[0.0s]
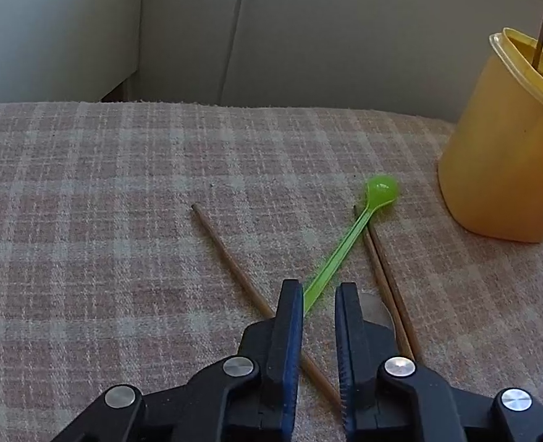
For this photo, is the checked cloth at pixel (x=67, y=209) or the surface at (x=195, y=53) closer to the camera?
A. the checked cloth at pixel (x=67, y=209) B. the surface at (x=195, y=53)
A. the checked cloth at pixel (x=67, y=209)
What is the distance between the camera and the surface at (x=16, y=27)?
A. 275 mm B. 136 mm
A. 275 mm
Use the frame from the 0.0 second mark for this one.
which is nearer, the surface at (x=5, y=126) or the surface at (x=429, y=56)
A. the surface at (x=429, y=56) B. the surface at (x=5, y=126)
B. the surface at (x=5, y=126)
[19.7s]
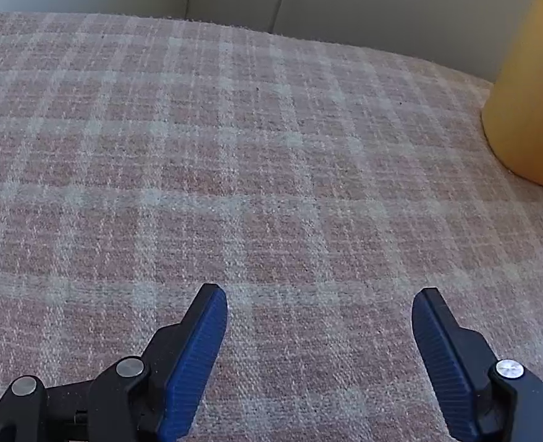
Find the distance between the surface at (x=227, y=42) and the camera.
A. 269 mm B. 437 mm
A. 269 mm
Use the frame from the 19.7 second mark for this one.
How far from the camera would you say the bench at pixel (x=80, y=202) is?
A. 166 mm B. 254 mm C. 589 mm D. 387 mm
A. 166 mm
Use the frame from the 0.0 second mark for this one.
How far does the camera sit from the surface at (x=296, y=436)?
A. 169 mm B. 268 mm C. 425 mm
A. 169 mm
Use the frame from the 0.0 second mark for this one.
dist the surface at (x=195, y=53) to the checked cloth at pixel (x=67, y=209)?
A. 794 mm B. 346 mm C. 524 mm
B. 346 mm
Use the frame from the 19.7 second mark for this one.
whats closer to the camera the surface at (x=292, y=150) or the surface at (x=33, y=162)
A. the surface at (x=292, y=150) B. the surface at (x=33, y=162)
B. the surface at (x=33, y=162)
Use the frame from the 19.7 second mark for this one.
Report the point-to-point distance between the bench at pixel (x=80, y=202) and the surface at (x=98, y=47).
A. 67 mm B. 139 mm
B. 139 mm
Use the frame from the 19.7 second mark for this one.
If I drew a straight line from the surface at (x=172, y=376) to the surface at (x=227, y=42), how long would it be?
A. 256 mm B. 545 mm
A. 256 mm
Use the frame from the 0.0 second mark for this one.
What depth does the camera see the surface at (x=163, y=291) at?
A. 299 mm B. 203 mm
B. 203 mm
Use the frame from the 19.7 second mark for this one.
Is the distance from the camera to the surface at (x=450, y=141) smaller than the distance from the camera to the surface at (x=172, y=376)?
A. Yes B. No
B. No
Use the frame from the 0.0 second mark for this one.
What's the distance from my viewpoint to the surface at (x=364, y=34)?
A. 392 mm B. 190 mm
A. 392 mm
